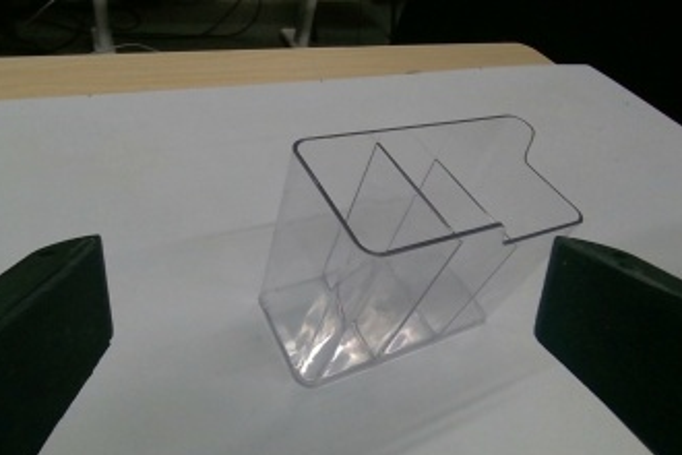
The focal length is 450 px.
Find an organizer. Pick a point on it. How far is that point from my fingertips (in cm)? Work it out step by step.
Where the fingertips would meet: at (331, 278), depth ≈ 11.4 cm
Organizer: at (422, 214), depth ≈ 17.9 cm
Forward = object depth − fingertip depth = 17.9 − 11.4 = 6.5 cm
Right of the fingertips ≈ 4.2 cm
Down from the fingertips ≈ -2.1 cm
Straight-line distance = √(forward² + right² + down²) = √(6.5² + 4.2² + (-2.1)²) = 8.0 cm
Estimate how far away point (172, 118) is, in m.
0.333
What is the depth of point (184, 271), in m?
0.248
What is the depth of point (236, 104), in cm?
36.0
